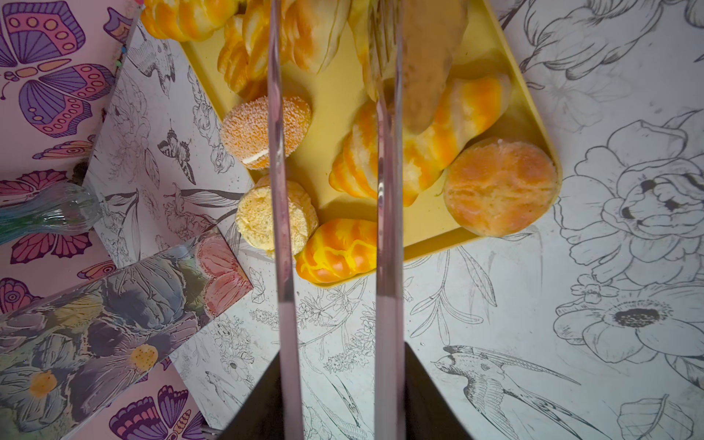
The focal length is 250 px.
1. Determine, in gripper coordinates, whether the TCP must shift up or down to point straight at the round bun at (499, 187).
up
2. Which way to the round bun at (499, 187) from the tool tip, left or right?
right
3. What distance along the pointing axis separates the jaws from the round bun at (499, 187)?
9.0 cm
